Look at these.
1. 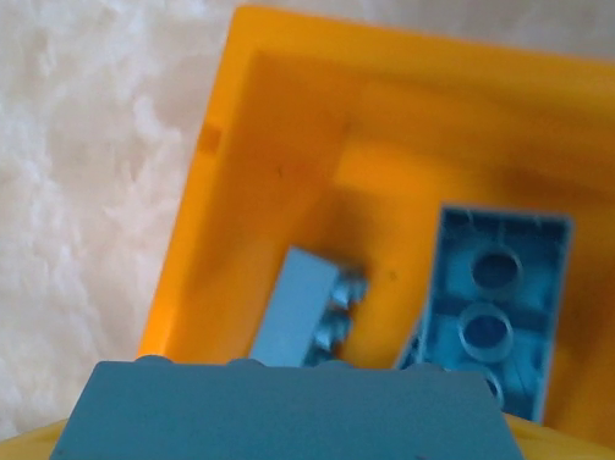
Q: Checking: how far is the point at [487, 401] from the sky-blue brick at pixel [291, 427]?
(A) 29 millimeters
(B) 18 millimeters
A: A
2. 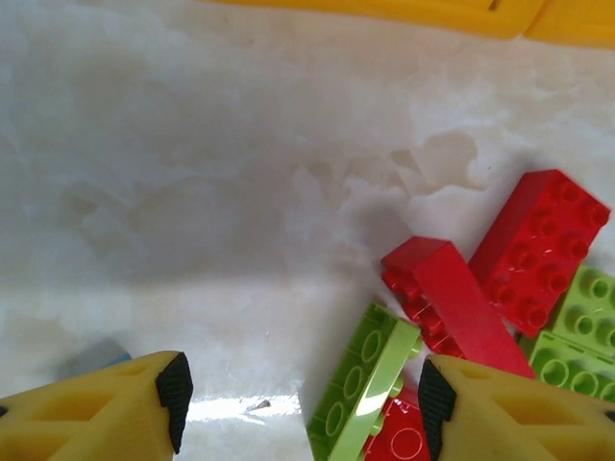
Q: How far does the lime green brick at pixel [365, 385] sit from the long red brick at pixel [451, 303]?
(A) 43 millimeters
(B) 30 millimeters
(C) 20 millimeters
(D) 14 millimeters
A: A
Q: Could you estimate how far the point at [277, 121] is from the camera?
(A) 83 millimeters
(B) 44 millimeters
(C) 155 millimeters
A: C
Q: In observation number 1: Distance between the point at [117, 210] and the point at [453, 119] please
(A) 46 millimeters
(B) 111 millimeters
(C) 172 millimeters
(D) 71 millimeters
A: C
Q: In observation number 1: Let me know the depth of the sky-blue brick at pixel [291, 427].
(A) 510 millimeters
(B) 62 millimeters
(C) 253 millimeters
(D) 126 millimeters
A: B
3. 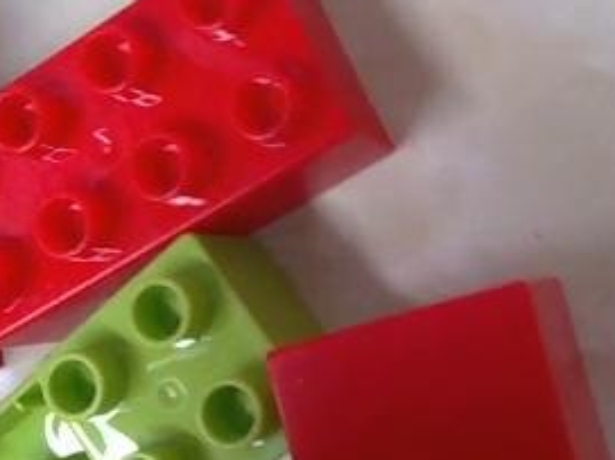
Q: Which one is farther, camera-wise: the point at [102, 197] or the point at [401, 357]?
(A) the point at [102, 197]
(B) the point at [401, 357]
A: A
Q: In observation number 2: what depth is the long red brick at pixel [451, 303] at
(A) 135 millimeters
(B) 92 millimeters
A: A
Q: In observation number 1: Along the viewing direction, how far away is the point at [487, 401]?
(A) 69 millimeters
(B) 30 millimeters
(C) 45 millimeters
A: A
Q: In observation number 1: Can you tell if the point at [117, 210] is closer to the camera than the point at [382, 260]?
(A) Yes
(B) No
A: B
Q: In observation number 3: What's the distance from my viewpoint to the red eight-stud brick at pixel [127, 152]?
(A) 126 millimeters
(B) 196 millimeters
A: A
